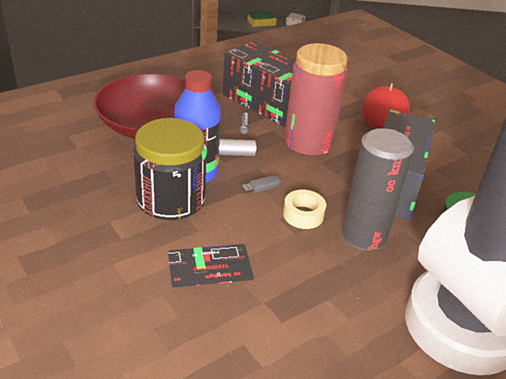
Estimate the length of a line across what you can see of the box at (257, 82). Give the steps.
Actual size ≈ 9.5 cm
Edge pixels: (247, 106), (273, 49)
Size in the image = √((273 − 247)² + (106 − 49)²) = 63 px
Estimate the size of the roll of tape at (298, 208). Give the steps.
Actual size ≈ 4.7 cm
Edge pixels: (284, 206), (324, 212)
Size in the image = √((324 − 284)² + (212 − 206)²) = 40 px
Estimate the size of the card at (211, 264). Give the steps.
Actual size ≈ 8.5 cm
Edge pixels: (170, 269), (249, 261)
Size in the image = √((249 − 170)² + (269 − 261)²) = 79 px
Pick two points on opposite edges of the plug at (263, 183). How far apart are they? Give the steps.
Actual size ≈ 4.9 cm
Edge pixels: (242, 189), (280, 180)
Size in the image = √((280 − 242)² + (189 − 180)²) = 39 px
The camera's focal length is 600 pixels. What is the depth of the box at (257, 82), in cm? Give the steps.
Distance from the camera = focal length × actual size ÷ size in the image = 600 × 9.5 ÷ 63 = 90.5 cm
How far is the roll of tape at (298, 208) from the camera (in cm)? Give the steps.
Distance from the camera = focal length × actual size ÷ size in the image = 600 × 4.7 ÷ 40 = 70.5 cm
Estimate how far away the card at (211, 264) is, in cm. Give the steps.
Distance from the camera = focal length × actual size ÷ size in the image = 600 × 8.5 ÷ 79 = 64.6 cm
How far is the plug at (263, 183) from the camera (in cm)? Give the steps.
Distance from the camera = focal length × actual size ÷ size in the image = 600 × 4.9 ÷ 39 = 75.4 cm
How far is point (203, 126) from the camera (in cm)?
69.6
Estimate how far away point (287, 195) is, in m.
0.711
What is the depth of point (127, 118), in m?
0.844
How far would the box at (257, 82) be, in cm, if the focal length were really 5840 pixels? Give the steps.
Distance from the camera = focal length × actual size ÷ size in the image = 5840 × 9.5 ÷ 63 = 880.6 cm
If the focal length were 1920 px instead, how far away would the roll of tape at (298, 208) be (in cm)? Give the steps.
Distance from the camera = focal length × actual size ÷ size in the image = 1920 × 4.7 ÷ 40 = 225.6 cm
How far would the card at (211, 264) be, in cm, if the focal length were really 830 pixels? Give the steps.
Distance from the camera = focal length × actual size ÷ size in the image = 830 × 8.5 ÷ 79 = 89.3 cm
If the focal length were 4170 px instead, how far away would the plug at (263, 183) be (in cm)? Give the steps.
Distance from the camera = focal length × actual size ÷ size in the image = 4170 × 4.9 ÷ 39 = 523.9 cm
